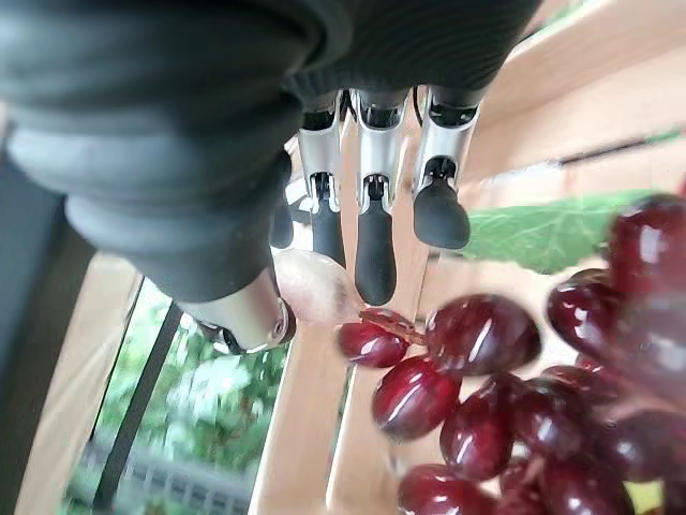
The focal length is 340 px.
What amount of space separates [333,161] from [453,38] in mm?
92

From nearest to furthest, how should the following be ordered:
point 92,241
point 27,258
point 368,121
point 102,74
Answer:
point 102,74 → point 92,241 → point 27,258 → point 368,121

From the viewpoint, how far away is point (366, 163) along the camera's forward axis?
0.495 ft

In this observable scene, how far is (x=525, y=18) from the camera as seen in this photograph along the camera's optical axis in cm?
6.6

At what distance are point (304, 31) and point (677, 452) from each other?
149 millimetres

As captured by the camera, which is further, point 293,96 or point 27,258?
point 27,258

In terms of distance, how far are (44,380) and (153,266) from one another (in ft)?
0.31

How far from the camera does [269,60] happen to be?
49 mm

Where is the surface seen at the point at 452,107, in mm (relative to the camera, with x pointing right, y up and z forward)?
(44, 58, 119)

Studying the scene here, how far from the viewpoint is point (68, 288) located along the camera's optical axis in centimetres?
11.5

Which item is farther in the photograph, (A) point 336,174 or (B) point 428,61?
(A) point 336,174

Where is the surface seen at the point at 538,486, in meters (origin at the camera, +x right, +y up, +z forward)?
(0.069, -0.069, 0.110)

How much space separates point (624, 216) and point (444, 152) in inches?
2.49

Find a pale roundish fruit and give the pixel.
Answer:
(311, 285)

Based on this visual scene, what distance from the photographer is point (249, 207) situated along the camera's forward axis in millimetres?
62

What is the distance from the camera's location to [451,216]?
12.1 cm

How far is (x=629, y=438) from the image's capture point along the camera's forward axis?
107 mm

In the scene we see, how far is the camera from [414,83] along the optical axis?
0.08 metres
